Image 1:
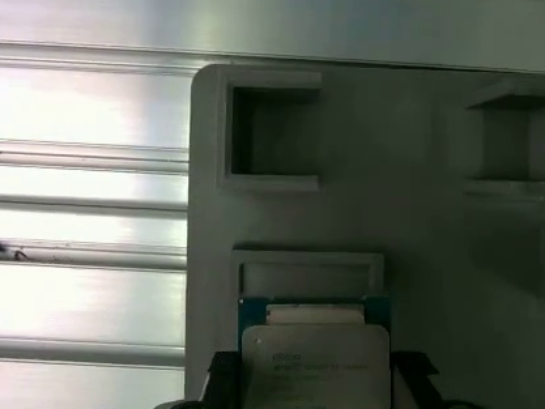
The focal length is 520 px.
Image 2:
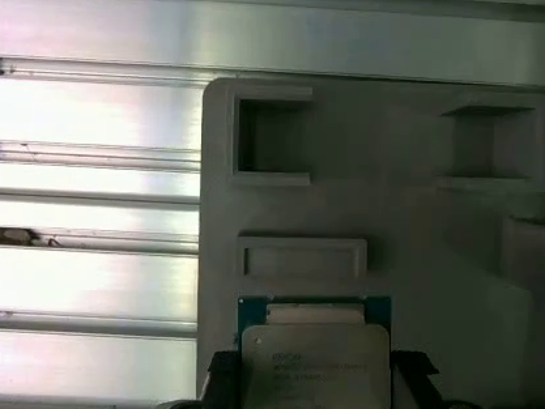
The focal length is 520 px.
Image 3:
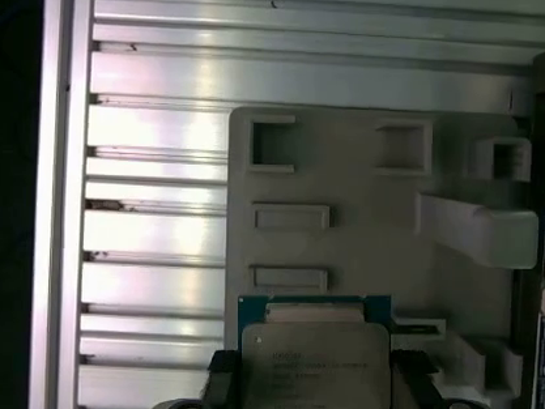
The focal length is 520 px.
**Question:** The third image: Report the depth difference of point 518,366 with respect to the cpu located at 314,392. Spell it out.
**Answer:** Twenty-one centimetres

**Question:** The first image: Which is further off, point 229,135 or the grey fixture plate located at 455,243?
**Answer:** The grey fixture plate located at 455,243

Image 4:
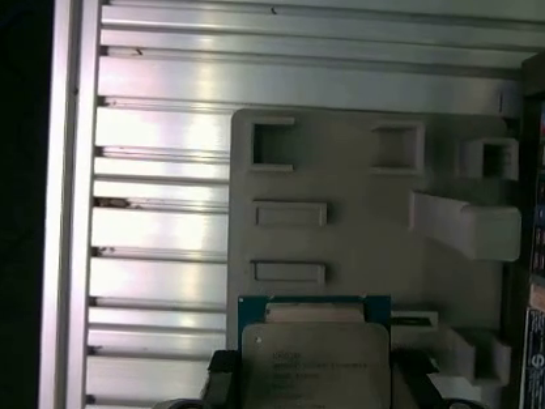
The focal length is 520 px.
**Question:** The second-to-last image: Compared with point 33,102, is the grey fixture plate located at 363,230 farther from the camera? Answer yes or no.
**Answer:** No

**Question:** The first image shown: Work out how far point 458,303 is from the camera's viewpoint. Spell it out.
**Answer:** Twenty-one centimetres

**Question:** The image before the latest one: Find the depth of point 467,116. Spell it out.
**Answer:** Thirty-eight centimetres

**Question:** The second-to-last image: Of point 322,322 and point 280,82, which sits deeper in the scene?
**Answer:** Point 280,82

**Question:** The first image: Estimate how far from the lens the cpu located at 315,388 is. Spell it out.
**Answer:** Fifteen centimetres

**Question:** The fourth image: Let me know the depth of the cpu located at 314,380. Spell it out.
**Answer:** Fifteen centimetres

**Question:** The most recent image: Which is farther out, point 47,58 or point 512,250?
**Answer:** Point 47,58

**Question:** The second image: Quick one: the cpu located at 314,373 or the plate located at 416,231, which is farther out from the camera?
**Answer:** The plate

